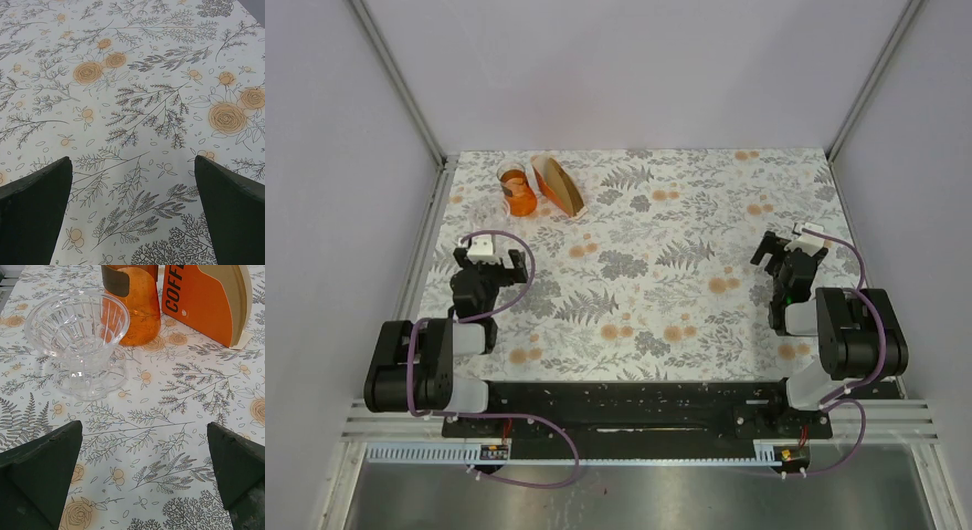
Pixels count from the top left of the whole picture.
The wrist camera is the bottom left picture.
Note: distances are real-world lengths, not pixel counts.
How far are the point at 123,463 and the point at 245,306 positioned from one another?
0.261 m

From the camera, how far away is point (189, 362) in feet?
0.982

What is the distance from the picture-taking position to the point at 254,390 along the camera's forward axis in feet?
0.890

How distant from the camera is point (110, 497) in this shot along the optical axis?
0.207 m

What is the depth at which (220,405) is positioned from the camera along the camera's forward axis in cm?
26.0

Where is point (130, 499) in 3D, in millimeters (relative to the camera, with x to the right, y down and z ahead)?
(-2, 98, 206)

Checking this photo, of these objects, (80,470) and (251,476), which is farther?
(80,470)

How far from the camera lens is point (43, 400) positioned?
0.271m

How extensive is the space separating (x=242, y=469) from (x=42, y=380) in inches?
10.34

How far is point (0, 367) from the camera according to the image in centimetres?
30.2

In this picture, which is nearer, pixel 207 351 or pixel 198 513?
pixel 198 513

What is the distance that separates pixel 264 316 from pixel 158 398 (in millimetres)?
256

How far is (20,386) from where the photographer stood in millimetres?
283

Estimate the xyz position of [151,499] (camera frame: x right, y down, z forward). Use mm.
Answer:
(18, 99, 205)

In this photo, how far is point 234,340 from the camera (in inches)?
12.05

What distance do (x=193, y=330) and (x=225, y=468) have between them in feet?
0.888

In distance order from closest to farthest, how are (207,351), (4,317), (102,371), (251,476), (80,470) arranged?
(251,476) < (80,470) < (102,371) < (207,351) < (4,317)

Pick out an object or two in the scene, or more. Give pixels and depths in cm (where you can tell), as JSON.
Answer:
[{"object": "dripper", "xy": [76, 337]}, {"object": "orange cylinder", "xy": [134, 298], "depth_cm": 26.4}]
